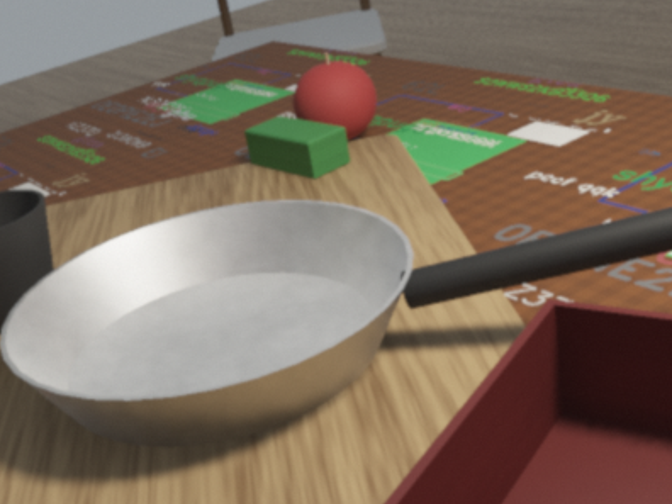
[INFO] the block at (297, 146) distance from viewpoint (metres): 0.832
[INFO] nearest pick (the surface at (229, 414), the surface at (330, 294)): surface at (229, 414)
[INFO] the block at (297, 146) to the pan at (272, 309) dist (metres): 0.242
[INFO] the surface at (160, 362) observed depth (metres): 0.586
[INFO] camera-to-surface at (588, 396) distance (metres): 0.468
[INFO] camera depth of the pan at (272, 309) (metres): 0.623
